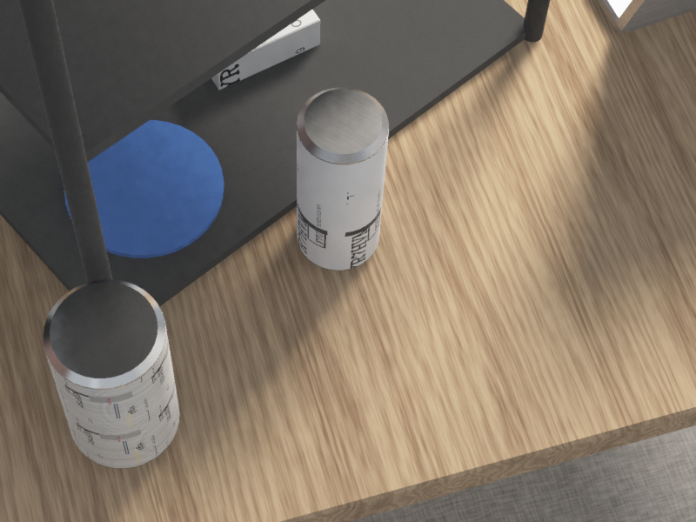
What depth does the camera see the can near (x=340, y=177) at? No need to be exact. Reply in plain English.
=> Roughly 36 inches from the viewpoint.
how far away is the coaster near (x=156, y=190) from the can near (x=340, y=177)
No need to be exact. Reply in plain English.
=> Approximately 6 inches.
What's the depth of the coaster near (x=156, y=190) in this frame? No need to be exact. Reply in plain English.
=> 40 inches from the camera.
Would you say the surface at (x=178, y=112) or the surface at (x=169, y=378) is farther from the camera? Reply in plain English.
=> I think the surface at (x=178, y=112).
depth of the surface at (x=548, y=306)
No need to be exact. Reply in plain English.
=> I'd say 40 inches.
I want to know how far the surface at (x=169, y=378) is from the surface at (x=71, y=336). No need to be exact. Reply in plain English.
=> About 3 inches apart.
